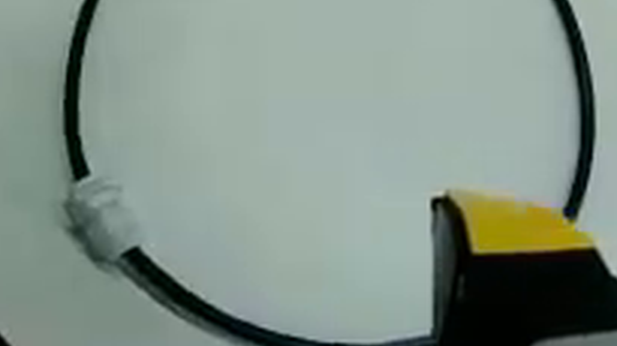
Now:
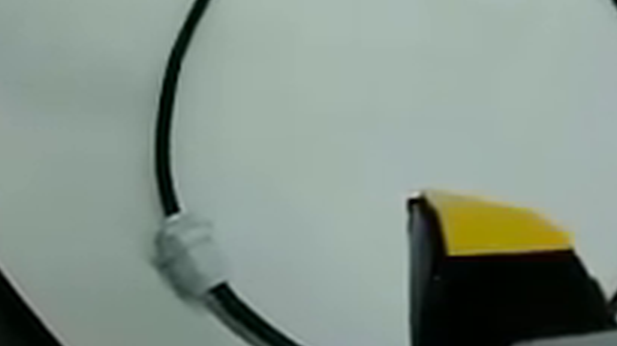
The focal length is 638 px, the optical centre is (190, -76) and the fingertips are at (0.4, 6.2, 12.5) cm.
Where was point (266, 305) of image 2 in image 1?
[180, 268]
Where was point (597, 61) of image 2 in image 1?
[513, 22]
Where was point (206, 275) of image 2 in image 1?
[118, 239]
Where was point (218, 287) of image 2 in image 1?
[131, 250]
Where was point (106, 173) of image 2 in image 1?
[14, 138]
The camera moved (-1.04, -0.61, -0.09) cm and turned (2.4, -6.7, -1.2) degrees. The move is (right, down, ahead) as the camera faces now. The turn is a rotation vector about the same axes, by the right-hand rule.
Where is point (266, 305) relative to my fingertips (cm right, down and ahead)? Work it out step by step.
Same point in image 1: (180, 268)
Lens distortion: too large to triangulate
Estimated depth ≈ 20.4 cm
Right of the camera ≈ 2.8 cm
Down from the camera ≈ 14.1 cm
Offset = (right, down, depth) − fingertips = (2.8, 14.1, 20.4) − (0.4, 6.2, 12.5) = (2.4, 7.9, 7.9) cm
Between the fingers? no
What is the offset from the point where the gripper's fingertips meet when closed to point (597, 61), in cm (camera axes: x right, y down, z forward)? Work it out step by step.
Same point in image 1: (513, 22)
Lens distortion: too large to triangulate
Estimated depth ≈ 24.9 cm
Right of the camera ≈ 19.1 cm
Down from the camera ≈ 6.4 cm
Offset = (right, down, depth) − fingertips = (19.1, 6.4, 24.9) − (0.4, 6.2, 12.5) = (18.7, 0.2, 12.4) cm
Between the fingers? no
